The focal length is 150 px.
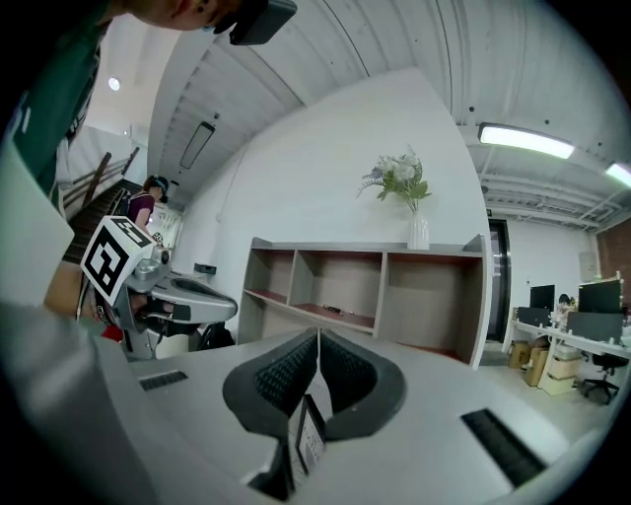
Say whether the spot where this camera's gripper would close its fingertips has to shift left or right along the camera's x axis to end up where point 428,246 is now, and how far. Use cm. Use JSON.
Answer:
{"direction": "right", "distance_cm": 31.9}

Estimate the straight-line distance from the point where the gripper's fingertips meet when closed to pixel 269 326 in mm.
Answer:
757

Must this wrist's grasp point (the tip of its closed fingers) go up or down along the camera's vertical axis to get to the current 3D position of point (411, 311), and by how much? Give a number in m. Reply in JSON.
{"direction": "down", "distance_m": 0.134}

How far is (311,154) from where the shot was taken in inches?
34.54

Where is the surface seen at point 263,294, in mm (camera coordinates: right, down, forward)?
(-247, 189, 648)

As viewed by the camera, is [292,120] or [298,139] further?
[292,120]

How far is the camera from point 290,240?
79.0 centimetres

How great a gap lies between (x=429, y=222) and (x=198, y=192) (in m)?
4.093

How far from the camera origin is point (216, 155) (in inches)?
79.24

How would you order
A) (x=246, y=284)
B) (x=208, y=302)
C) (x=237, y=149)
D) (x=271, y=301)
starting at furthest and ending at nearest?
1. (x=237, y=149)
2. (x=246, y=284)
3. (x=271, y=301)
4. (x=208, y=302)

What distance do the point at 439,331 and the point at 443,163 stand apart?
0.632m

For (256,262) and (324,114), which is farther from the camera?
(324,114)

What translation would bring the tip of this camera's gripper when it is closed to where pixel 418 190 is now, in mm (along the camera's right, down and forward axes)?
(301, -235, 262)

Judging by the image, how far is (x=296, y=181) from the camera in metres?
0.881

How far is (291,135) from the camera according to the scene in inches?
43.40

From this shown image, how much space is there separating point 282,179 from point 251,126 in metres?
1.460

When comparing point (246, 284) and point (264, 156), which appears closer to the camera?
point (246, 284)

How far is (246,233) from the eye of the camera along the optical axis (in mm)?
1062

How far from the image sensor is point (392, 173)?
0.373 meters

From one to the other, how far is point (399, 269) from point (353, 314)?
0.751ft

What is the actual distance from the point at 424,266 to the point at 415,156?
1.130 feet

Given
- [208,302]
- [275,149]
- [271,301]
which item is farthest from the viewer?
[275,149]

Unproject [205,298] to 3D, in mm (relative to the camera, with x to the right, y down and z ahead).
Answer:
(-132, 53, 147)

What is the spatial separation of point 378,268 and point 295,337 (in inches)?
18.95

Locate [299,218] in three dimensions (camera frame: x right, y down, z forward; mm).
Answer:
(-100, -188, 791)

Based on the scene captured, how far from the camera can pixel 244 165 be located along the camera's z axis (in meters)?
1.500

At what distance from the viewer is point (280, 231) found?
851 millimetres
